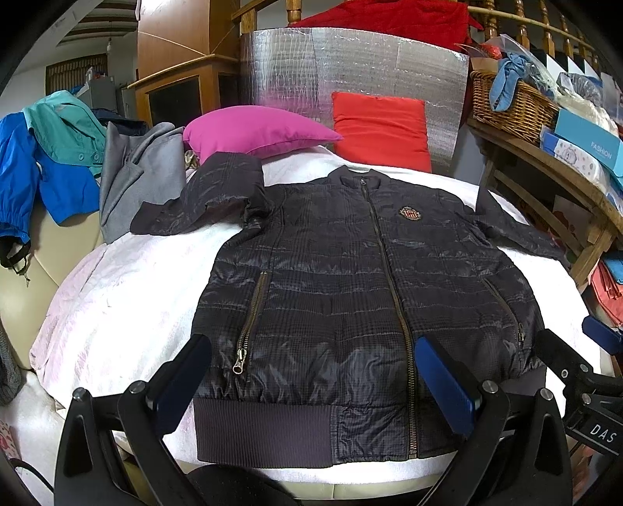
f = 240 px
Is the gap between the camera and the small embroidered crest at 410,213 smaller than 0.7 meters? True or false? True
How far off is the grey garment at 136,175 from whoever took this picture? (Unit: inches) Close to 18.3 inches.
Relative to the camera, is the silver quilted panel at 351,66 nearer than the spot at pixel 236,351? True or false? False
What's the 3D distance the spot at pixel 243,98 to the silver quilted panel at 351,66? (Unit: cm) approx 47.3 centimeters
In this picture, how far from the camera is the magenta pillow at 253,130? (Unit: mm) About 482 millimeters.
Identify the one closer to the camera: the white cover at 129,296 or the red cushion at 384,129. The white cover, it seems.
